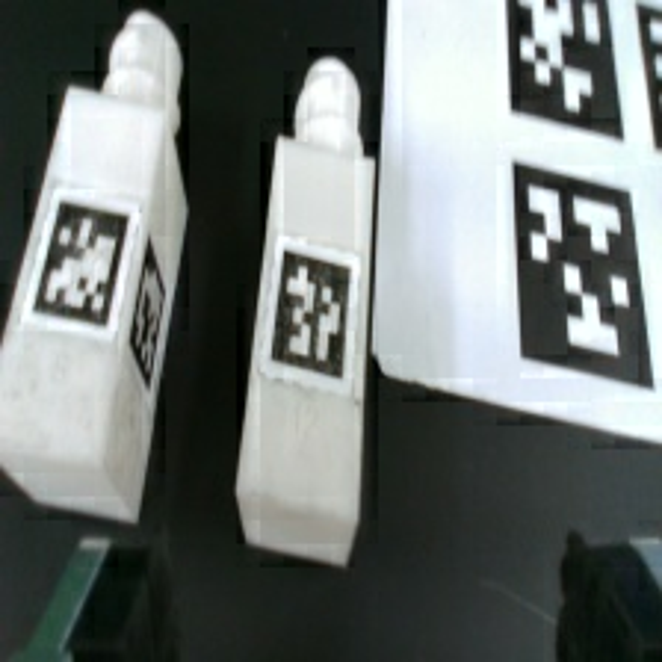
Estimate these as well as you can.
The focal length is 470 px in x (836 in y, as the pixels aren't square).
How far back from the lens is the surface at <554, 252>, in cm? About 18.0 centimetres.
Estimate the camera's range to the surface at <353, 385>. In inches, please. About 4.9 inches.
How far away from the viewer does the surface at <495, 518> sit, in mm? About 152 millimetres.
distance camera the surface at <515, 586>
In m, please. About 0.146 metres.
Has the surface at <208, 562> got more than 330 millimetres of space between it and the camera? No.
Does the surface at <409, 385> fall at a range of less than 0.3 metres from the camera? Yes.
